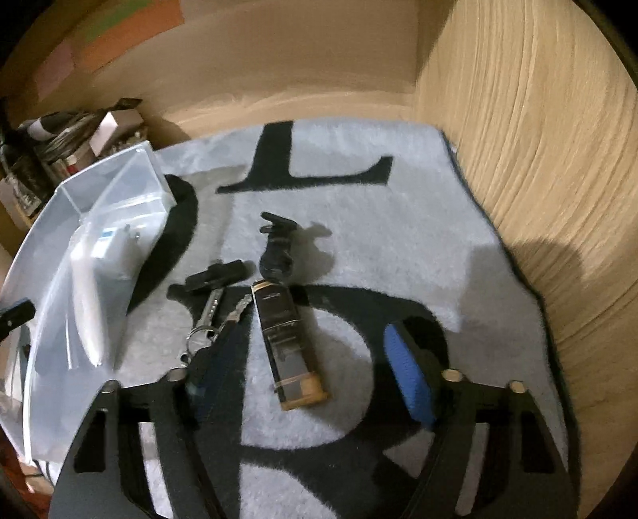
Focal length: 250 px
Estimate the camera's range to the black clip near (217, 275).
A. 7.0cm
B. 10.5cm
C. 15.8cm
C.
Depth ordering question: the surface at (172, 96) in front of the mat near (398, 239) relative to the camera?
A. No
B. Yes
A.
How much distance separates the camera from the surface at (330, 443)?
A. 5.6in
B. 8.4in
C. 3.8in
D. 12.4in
C.
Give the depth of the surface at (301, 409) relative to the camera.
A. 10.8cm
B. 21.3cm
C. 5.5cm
A.
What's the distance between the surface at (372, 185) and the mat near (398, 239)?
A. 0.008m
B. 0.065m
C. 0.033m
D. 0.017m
B.
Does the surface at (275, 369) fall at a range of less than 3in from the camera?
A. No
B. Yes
A.
